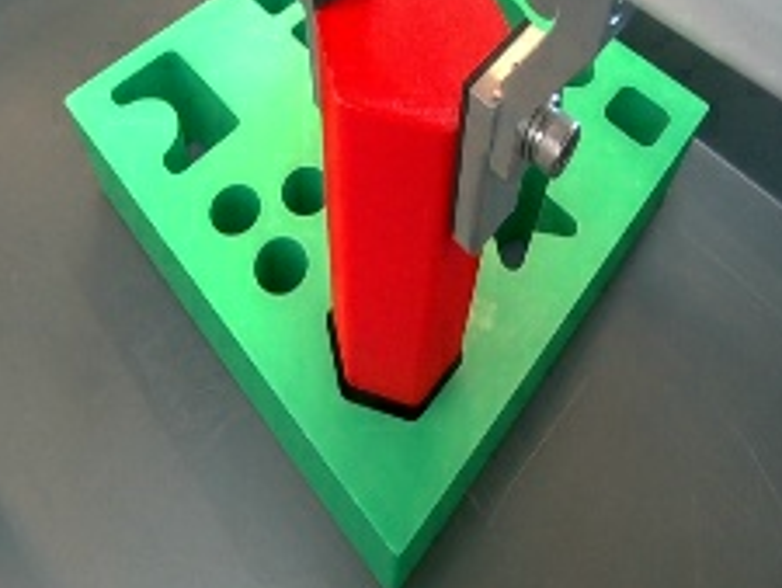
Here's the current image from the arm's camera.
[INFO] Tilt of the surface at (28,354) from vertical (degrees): 90
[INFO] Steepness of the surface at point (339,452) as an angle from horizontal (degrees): 1
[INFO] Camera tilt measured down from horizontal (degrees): 57
